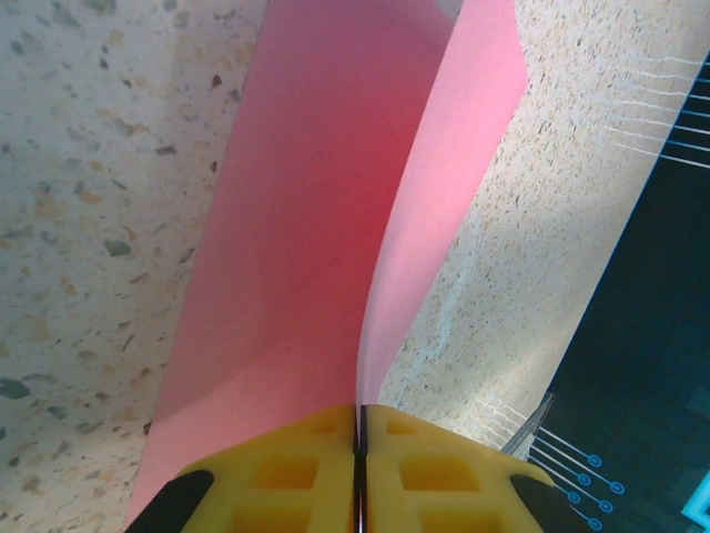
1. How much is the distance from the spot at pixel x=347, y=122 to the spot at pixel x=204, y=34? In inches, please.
1.4in
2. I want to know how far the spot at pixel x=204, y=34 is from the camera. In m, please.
0.066m
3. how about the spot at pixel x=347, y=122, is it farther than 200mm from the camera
no
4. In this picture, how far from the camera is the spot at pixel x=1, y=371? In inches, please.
2.5in
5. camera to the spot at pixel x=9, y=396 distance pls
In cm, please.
6.7cm
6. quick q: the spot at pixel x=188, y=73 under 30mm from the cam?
no
